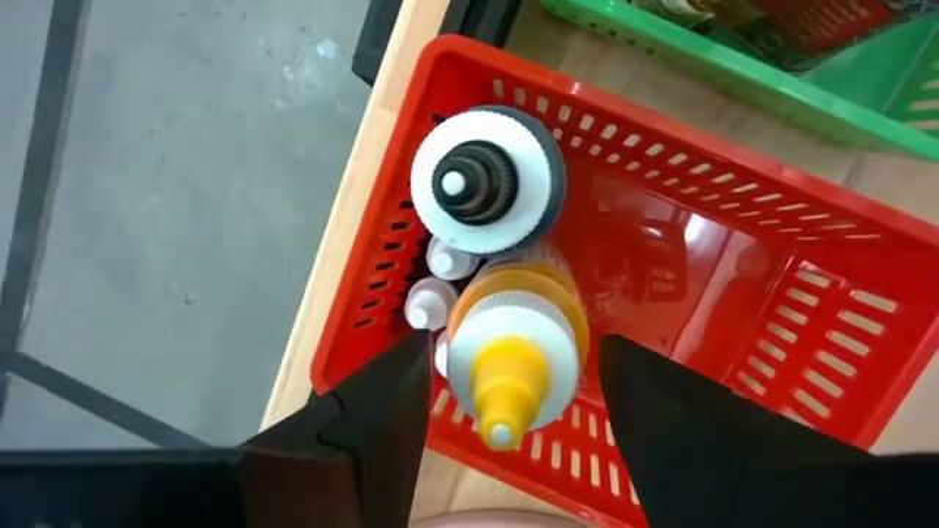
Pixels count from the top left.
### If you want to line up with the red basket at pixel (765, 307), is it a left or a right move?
right

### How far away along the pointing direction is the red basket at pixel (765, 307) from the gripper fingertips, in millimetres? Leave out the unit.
65

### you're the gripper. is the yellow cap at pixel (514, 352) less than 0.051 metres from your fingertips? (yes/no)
yes

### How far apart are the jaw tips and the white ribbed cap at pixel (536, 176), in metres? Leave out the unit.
0.042

